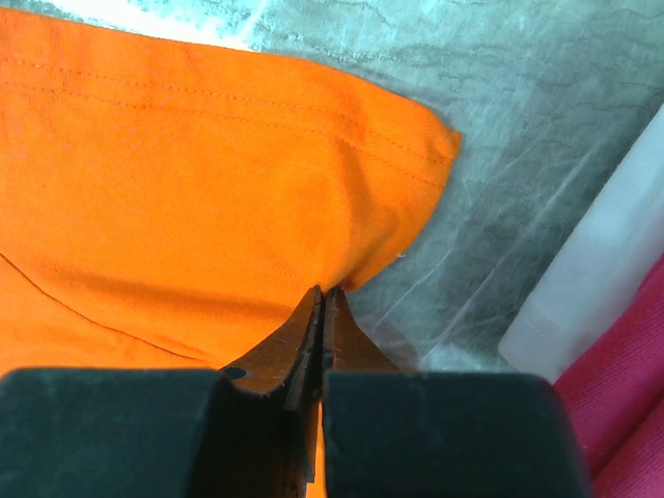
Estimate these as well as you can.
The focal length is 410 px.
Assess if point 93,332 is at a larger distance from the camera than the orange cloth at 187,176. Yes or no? yes
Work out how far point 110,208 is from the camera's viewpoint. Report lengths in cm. 14 centimeters
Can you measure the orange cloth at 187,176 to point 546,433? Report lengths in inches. 5 inches
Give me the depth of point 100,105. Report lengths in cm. 13 centimeters
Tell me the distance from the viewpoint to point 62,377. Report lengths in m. 0.03 meters
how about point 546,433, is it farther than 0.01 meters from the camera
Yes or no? yes
